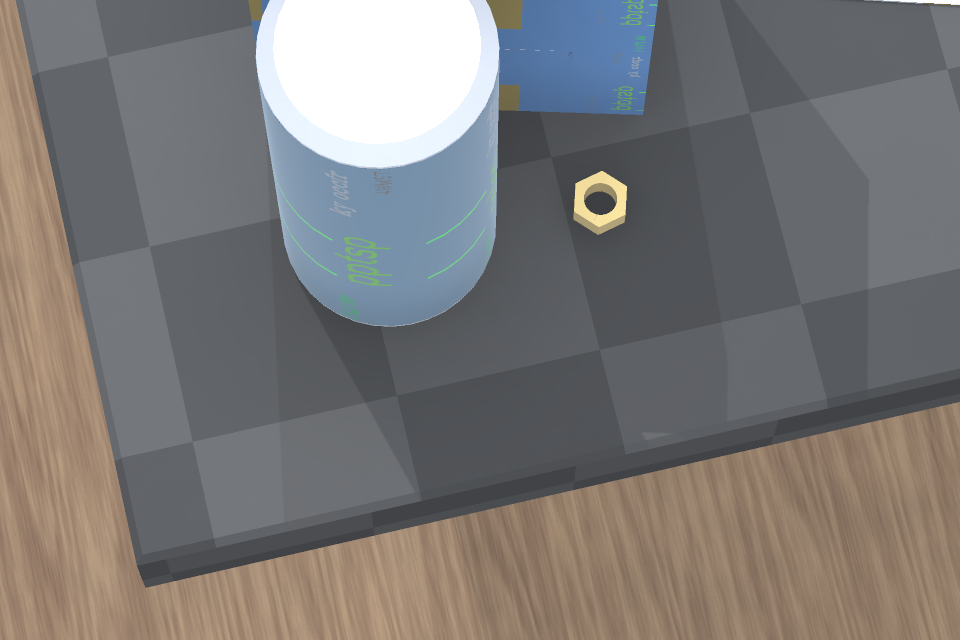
Prompt: Camera-to-can located at [383, 149] range? Round it. Reply in plain English.
Response: Maybe 32 in.

Prompt: How far does the nut located at [605, 186] lie from the point of view of this shot? Round it. Reply in plain English.
Response: 38 in.

Prompt: How far away from the viewer does the spot at [766, 305] sit? Round it. Reply in plain English.
Response: Looks like 37 in.

Prompt: How much is the distance from the nut located at [605, 186] to the can located at [383, 149]? Round it. Reply in plain English.
Response: About 6 in.

Prompt: distance from camera to the spot at [724, 166]? Round it. Reply in plain English.
Response: It's 38 in away.

Prompt: Of the spot at [349, 123] and the spot at [486, 613], which sits deeper in the scene? Reply in plain English.
Response: The spot at [486, 613] is more distant.

Prompt: depth from camera for the spot at [409, 64]
Round it. Reply in plain English.
Response: It's roughly 32 in from the lens.

Prompt: camera to the spot at [898, 554] distance pls
Round it. Reply in plain English.
Response: 74 in or so.

